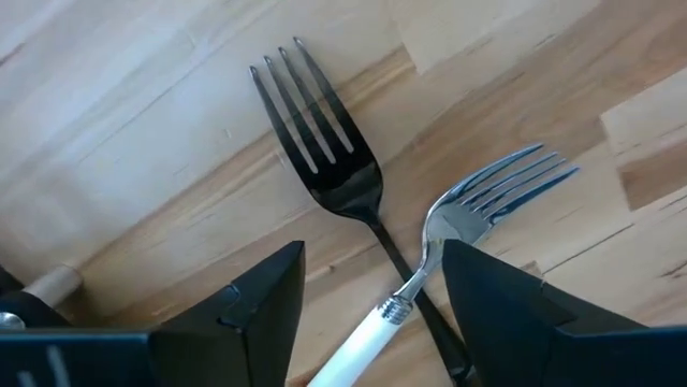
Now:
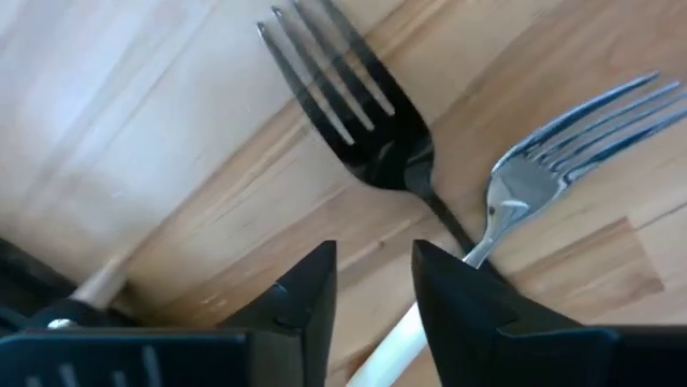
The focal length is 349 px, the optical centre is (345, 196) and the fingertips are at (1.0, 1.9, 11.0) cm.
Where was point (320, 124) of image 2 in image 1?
[292, 154]
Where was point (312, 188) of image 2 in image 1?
[277, 210]
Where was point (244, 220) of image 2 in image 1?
[212, 232]
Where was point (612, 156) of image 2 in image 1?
[519, 207]
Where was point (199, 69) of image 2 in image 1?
[194, 96]
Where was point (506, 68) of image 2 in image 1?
[443, 128]
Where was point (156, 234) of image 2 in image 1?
[125, 237]
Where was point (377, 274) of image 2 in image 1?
[326, 297]
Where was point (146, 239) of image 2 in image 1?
[115, 241]
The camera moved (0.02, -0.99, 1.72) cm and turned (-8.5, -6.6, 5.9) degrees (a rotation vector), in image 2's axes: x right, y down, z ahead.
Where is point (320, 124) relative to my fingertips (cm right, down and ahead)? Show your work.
In image 1: (292, 154)
Lens distortion: small
Without the rotation = (292, 154) rotated by (8.5, 6.6, -5.9) degrees = (325, 105)
Parallax in y = 105 - 124 = -19 px
Pixels from centre = 105 - 196 = -91 px
Depth = (focal length * move down - pixels from centre * move ahead) / parallax = (349 * (-0.99) - (-91) * 1.72) / (-19) = (-345.51 - (-156.52)) / (-19) = -188.99 / (-19) = 9.9 cm
Right of the camera = (x - centre x) * depth / focal length = (320 - 345) * 9.9 / 349 = -0.7 cm
Down from the camera = (y - centre y) * depth / focal length = (124 - 196) * 9.9 / 349 = -2.0 cm
Offset = (right, down, depth) - fingertips = (-0.7, -2.0, 9.9) - (1.0, 1.9, 11.0) = (-1.7, -3.9, -1.1) cm
Would closing now pinch that exact spot? no
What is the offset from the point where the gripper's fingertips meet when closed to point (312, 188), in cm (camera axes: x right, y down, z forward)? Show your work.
In image 1: (277, 210)
Lens distortion: small
Without the rotation = (277, 210) rotated by (8.5, 6.6, -5.9) degrees = (317, 163)
Parallax in y = 163 - 188 = -25 px
Pixels from centre = 163 - 196 = -33 px
Depth = (focal length * move down - pixels from centre * move ahead) / parallax = (349 * (-0.99) - (-33) * 1.72) / (-25) = (-345.51 - (-56.76)) / (-25) = -288.75 / (-25) = 11.6 cm
Right of the camera = (x - centre x) * depth / focal length = (312 - 345) * 11.6 / 349 = -1.1 cm
Down from the camera = (y - centre y) * depth / focal length = (188 - 196) * 11.6 / 349 = -0.3 cm
Offset = (right, down, depth) - fingertips = (-1.1, -0.3, 11.6) - (1.0, 1.9, 11.0) = (-2.1, -2.2, 0.6) cm
Would closing now pinch that exact spot? no
